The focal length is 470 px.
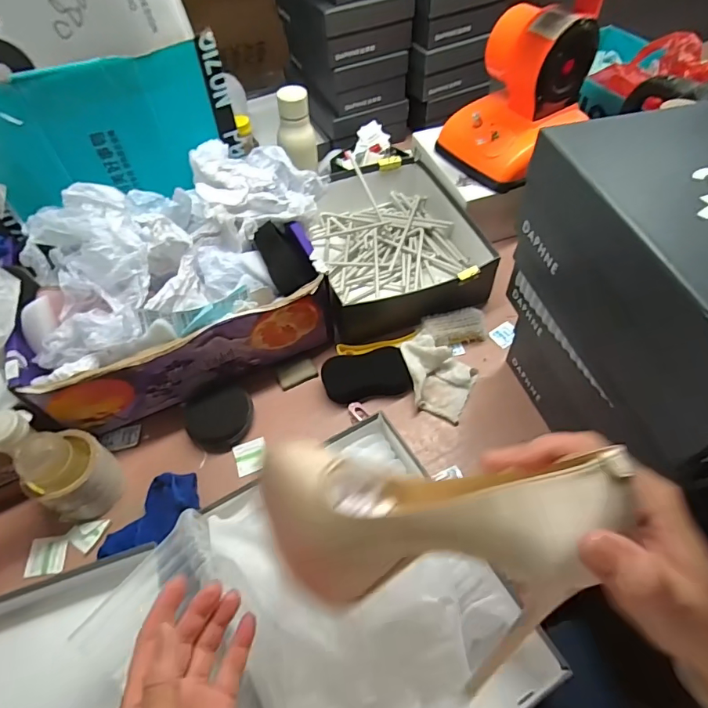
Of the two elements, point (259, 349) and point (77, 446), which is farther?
point (259, 349)

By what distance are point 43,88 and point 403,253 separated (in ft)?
1.79

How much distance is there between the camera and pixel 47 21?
21.26 inches

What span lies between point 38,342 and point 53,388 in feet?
0.28

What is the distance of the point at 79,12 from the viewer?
543 mm

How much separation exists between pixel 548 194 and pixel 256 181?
1.364 ft

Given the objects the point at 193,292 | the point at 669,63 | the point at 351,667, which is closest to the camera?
the point at 351,667

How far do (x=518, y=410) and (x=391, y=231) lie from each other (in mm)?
384

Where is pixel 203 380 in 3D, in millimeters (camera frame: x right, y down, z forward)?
(-211, 37, 655)

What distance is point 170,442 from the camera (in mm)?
650

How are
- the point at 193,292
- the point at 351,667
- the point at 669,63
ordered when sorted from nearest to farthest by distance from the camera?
the point at 351,667
the point at 193,292
the point at 669,63

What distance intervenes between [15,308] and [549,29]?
798 millimetres

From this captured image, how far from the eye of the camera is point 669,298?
1.069 feet

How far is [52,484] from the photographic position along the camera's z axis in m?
0.56

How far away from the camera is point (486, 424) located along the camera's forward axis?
2.105 feet

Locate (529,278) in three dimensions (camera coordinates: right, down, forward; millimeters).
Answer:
(202, -87, 537)

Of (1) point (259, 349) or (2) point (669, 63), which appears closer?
(1) point (259, 349)

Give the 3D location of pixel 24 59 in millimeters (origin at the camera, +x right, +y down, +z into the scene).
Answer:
(-394, -353, 560)

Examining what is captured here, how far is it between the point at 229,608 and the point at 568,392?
41.1 centimetres

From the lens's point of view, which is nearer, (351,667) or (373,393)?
(351,667)

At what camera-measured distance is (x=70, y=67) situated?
0.57 metres

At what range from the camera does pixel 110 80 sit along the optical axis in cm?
59.2

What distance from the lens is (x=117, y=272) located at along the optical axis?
0.59 meters
